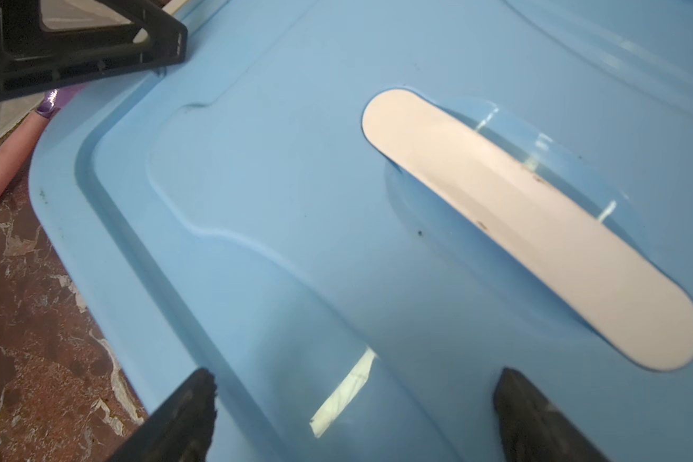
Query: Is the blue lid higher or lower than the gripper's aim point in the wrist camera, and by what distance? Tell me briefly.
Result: Offset is 2.6 in up.
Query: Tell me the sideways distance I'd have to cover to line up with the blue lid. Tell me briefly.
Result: 4.0 in right, approximately.
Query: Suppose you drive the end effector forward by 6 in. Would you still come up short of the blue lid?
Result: no
